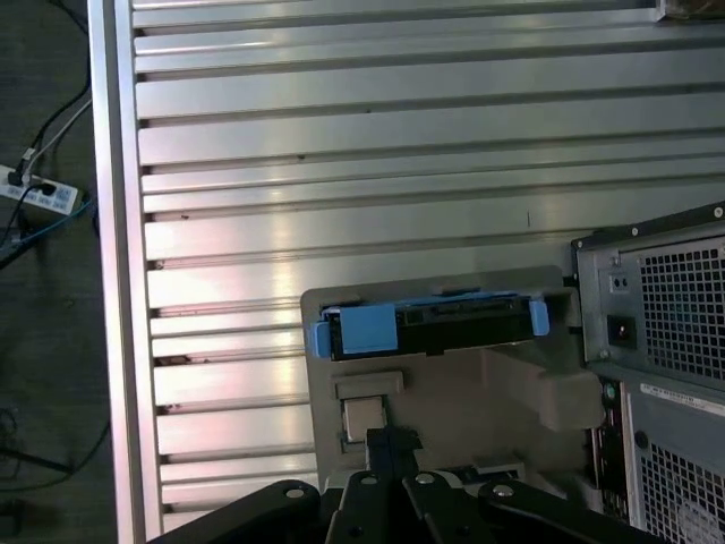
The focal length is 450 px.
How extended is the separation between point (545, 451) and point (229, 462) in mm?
259

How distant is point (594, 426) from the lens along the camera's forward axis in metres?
0.227

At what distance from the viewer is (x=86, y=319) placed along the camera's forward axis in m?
1.183

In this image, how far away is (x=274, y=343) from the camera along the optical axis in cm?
37.0

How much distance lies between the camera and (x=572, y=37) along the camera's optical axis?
387 millimetres

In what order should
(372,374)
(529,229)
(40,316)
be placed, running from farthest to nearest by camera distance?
(40,316) → (529,229) → (372,374)

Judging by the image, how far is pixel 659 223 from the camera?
0.880 ft

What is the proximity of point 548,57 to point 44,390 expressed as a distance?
135.6 cm

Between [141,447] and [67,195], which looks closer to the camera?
[141,447]

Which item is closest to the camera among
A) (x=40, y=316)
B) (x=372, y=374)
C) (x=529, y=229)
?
(x=372, y=374)

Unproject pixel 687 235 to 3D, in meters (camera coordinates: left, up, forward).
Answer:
(-0.194, 0.025, 0.264)

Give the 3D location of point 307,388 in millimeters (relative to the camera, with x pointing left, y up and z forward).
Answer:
(43, -91, 369)

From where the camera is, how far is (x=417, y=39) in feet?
1.260

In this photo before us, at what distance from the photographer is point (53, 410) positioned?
1168 mm

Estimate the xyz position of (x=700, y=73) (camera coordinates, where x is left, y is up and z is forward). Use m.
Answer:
(-0.298, 0.179, 0.389)

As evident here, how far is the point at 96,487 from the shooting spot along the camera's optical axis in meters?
1.169

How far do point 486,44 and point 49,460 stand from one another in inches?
54.57

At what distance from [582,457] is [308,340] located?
0.244 m

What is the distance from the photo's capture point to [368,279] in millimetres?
374

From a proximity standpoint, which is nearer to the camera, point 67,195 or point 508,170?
point 508,170

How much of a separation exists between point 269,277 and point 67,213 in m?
1.082

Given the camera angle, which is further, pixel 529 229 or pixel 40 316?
pixel 40 316

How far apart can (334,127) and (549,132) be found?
0.605 feet
